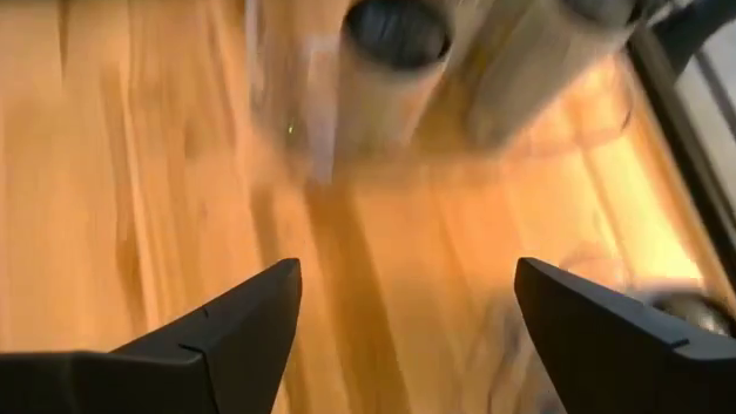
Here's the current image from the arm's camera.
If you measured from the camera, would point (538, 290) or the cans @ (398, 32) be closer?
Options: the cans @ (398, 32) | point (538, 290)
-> point (538, 290)
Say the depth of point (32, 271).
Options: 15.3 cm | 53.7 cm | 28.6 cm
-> 28.6 cm
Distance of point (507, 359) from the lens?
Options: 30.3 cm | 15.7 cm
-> 30.3 cm
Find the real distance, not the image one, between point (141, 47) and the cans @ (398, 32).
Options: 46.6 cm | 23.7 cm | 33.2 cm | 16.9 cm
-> 23.7 cm
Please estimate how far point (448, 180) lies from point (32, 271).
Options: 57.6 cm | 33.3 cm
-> 33.3 cm
